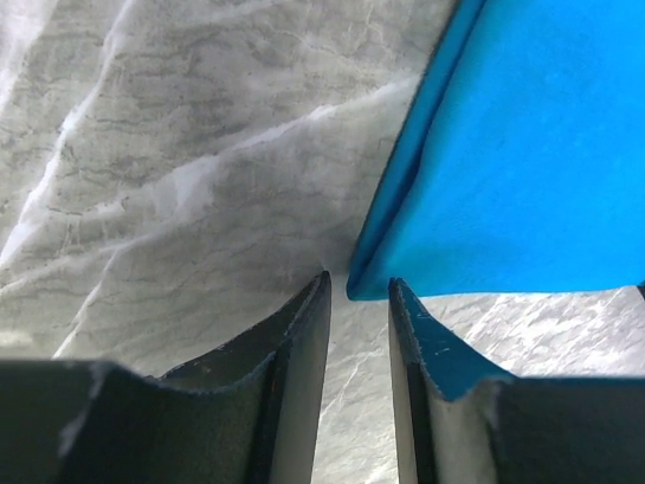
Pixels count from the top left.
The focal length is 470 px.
the blue cloth at pixel (580, 130) along-axis offset from the jaw tips = 6 centimeters.
the blue cloth at pixel (580, 130) offset from gripper (L/R) = 8 centimeters to the right.
